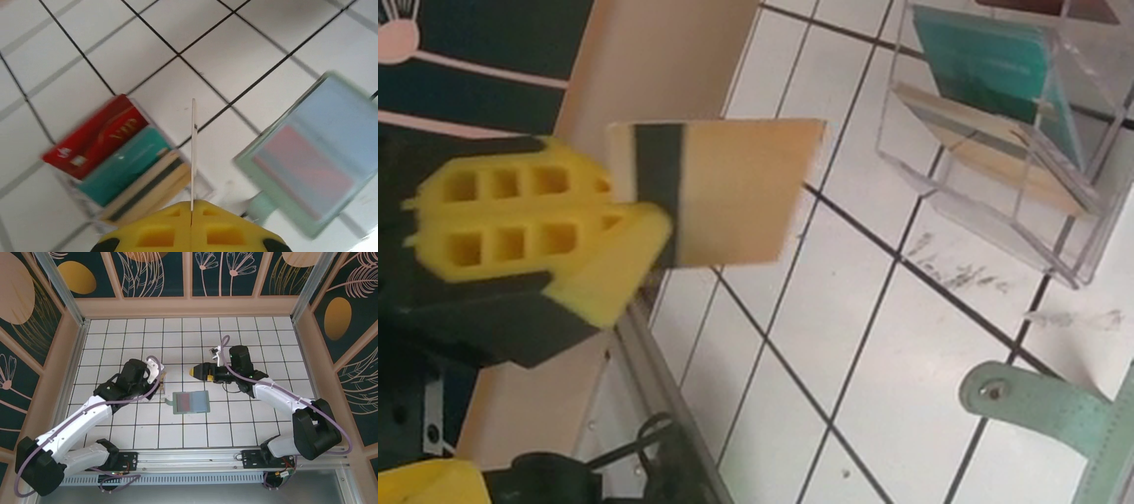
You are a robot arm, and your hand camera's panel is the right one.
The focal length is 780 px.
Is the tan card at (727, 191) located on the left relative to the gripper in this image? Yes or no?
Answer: yes
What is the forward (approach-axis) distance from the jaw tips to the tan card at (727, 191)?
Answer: roughly 122 mm
